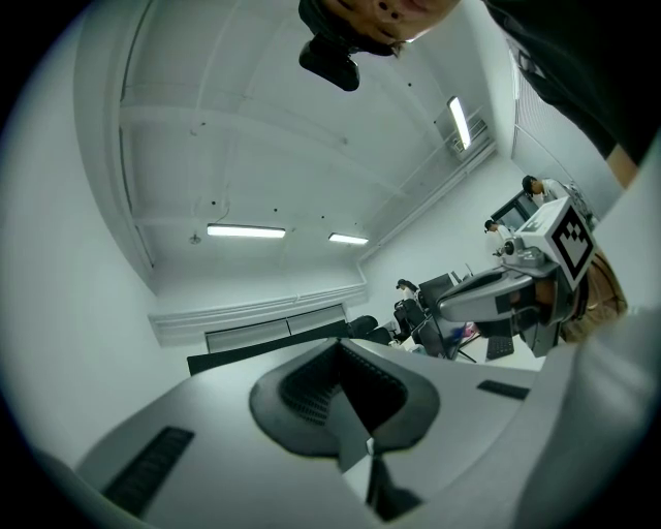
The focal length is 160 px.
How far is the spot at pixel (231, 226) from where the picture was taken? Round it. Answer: It's 6 feet away.
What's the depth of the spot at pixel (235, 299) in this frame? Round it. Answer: Looks like 9 feet.
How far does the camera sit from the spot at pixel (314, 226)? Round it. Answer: The depth is 11 feet.
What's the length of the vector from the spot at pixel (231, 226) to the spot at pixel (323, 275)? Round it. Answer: It's about 8 feet.
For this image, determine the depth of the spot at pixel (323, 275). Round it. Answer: I'd say 13 feet.
